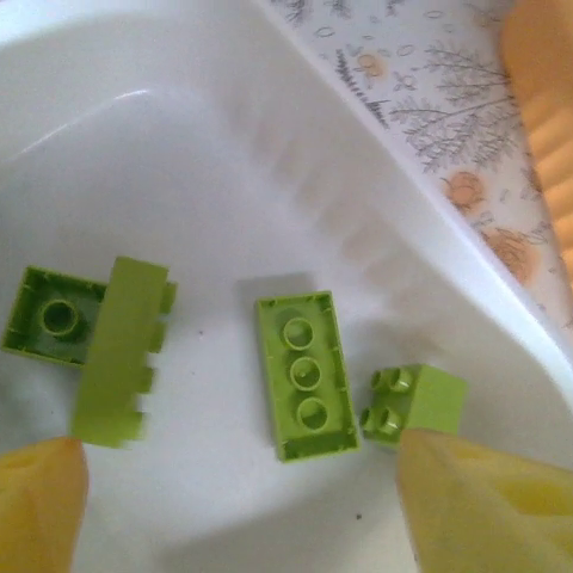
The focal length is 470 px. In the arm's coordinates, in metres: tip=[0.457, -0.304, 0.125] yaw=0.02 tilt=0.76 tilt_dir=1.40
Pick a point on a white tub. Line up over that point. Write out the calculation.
White tub: pixel (204, 131)
Where the gripper would land: (199, 442)
Offset right in the image ≈ 0.001 m
Offset up in the image ≈ 0.136 m
Image right, in the arm's axes = (cos(yaw), sin(yaw)) = (cos(0.02), sin(0.02)) = (1.000, 0.020)
Image up, in the arm's axes = (-sin(yaw), cos(yaw)) = (-0.020, 1.000)
Move = offset right × image right + offset up × image up = 0.001 × (1.000, 0.020) + 0.136 × (-0.020, 1.000) = (-0.002, 0.136) m
New position = tip + move = (0.457, -0.304) + (-0.002, 0.136) = (0.455, -0.168) m
Distance to move = √((-0.002)² + 0.136²) = 0.136 m
Already lined up (within 0.02 m)? 0.136 ≥ 0.02, so no
